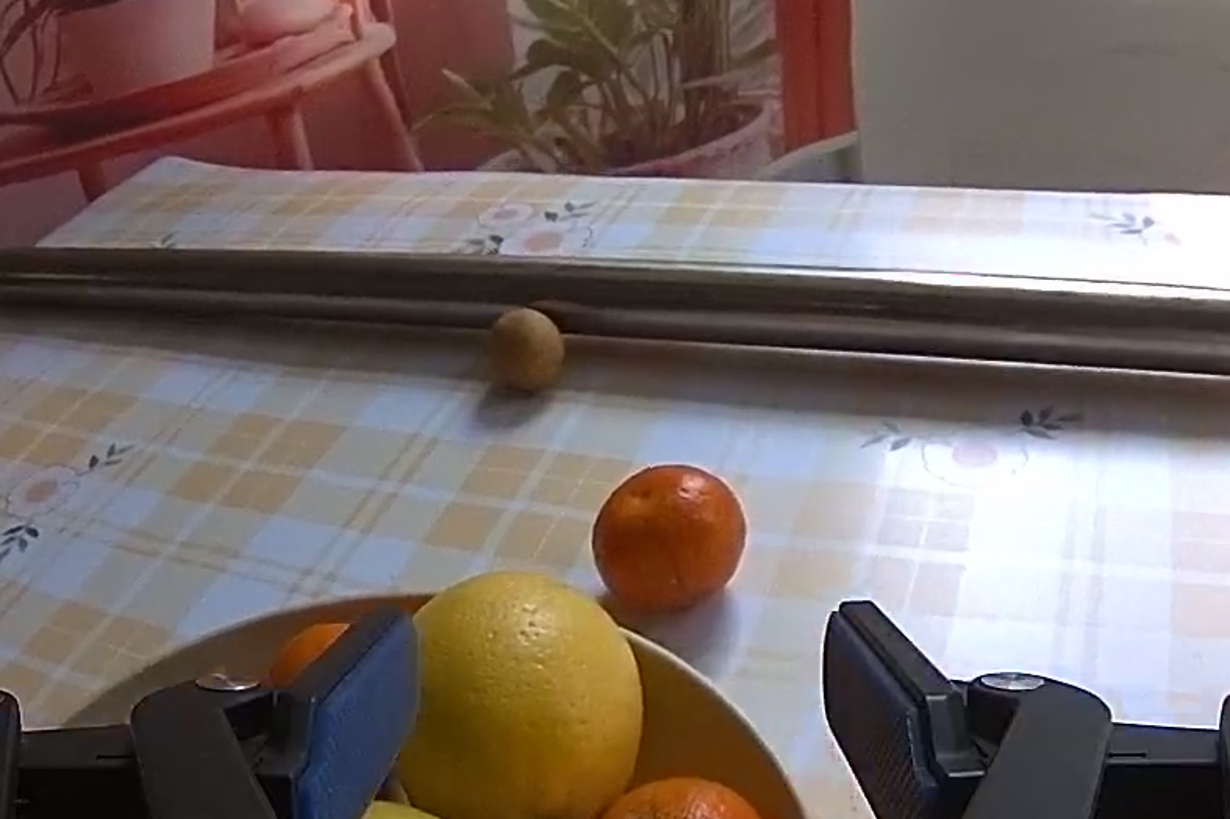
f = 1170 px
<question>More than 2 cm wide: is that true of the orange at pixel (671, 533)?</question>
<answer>Yes.</answer>
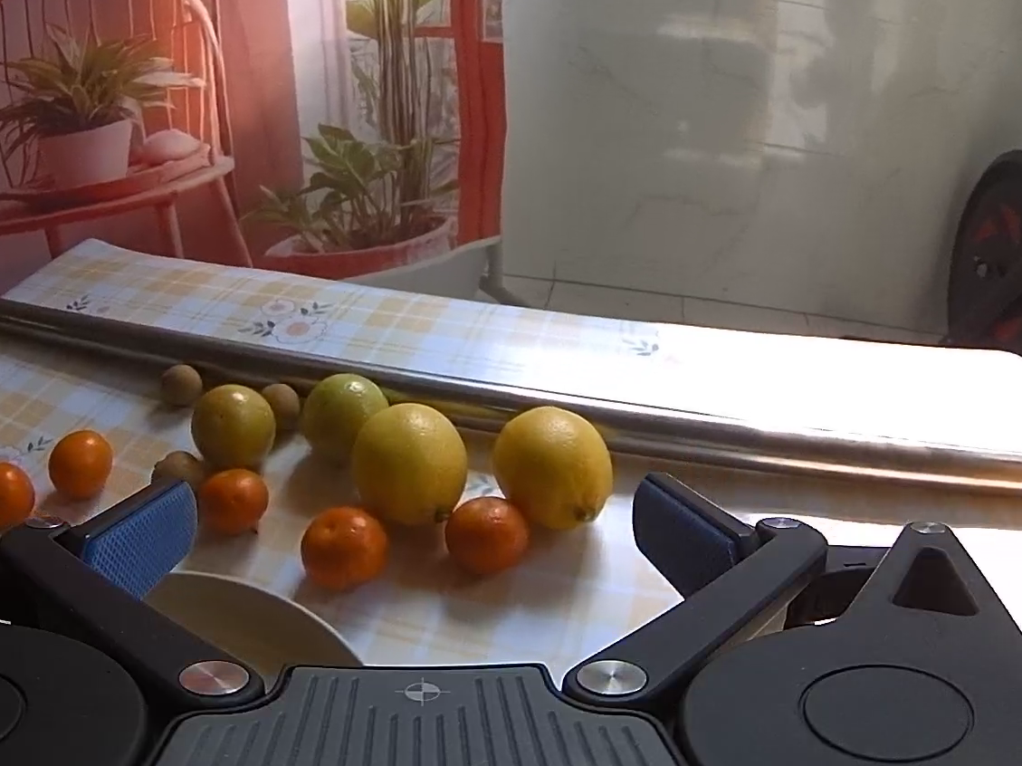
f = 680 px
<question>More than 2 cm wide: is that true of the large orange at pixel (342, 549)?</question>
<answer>Yes.</answer>
